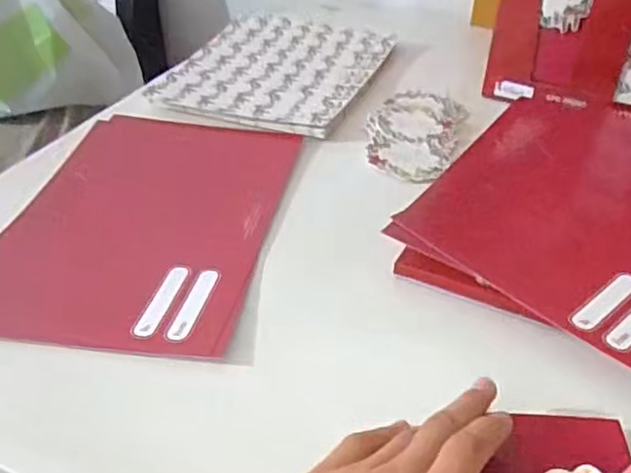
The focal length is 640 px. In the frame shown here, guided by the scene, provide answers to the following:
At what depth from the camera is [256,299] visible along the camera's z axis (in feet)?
1.261

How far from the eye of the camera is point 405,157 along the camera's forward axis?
523mm

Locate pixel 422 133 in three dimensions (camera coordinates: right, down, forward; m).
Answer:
(0.093, -0.089, 0.553)

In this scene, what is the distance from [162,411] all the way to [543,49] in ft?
1.544

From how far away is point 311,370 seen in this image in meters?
0.349

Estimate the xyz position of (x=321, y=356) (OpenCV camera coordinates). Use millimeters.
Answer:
(4, 67, 357)

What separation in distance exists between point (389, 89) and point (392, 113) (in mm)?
70

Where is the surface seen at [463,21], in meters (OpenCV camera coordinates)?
(0.188, -0.273, 0.811)

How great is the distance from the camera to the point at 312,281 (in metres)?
0.398

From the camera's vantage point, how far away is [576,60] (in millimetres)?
582

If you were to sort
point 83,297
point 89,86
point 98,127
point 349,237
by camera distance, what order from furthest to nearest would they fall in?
point 89,86, point 98,127, point 349,237, point 83,297

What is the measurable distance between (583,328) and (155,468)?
232 millimetres

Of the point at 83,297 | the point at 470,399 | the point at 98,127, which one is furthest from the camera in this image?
the point at 98,127

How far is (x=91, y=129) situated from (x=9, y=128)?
26.1 centimetres

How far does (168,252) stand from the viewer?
423 millimetres

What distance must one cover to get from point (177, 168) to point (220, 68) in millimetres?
184

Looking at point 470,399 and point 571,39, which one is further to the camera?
point 571,39

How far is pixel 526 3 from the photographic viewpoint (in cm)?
57.4

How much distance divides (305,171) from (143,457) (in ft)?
0.844

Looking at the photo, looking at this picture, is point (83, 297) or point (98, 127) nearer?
point (83, 297)

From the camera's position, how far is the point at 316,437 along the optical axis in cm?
32.4

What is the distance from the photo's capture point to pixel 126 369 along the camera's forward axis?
334mm

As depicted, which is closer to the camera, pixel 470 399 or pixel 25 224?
pixel 470 399
